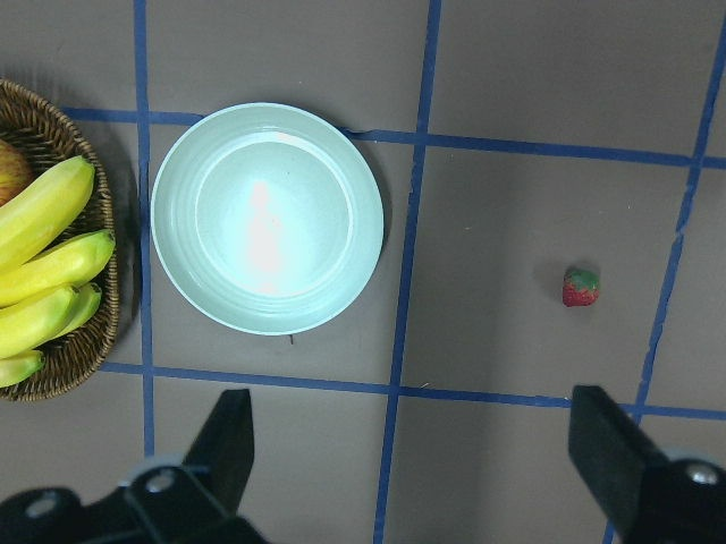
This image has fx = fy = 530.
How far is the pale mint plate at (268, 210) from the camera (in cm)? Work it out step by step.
Physical span ≈ 19.4 cm
Edges: (151, 218), (382, 218)
Span in pixels = 382 - 151 = 231 px
Depth = focal length × physical span / span in pixels = 530 × 19.4 / 231 = 44.5 cm
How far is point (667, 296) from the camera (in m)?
0.485
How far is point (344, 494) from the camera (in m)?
0.541
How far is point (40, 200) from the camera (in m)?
0.397
